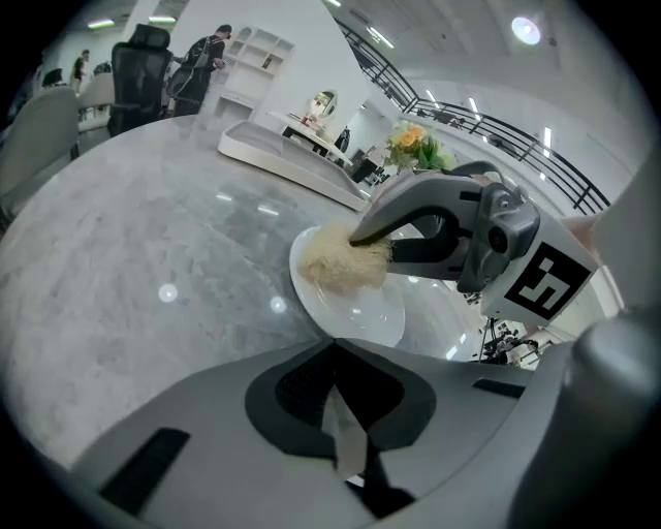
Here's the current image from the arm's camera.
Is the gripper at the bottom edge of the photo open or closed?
The gripper at the bottom edge appears to be closed.
Guess how far the scrubber at x=339, y=263 is from the lens. Answer in a sentence.
It's about 12.4 cm away.
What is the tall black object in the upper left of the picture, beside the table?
A black office chair.
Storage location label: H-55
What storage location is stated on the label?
The stated storage location is H-55.
Is pixel x=414, y=265 located more distant from the camera compared to pixel x=444, y=166? True or false?
false
What distance separates pixel x=190, y=229 from the camera? Answer in a sentence.
That's 9.7 cm.
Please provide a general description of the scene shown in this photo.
A robotic gripper bearing a black and white square marker holds a tan, fibrous object over a white plate on a grey marbled table, with part of another grey device in the foreground. A white tray and a bunch of flowers are also visible. The background is a bright, white-walled interior with chairs, people, shelving and a dark railing.
Depth to pixel x=249, y=330, please. Answer in a sentence.
Its depth is about 8.6 cm.
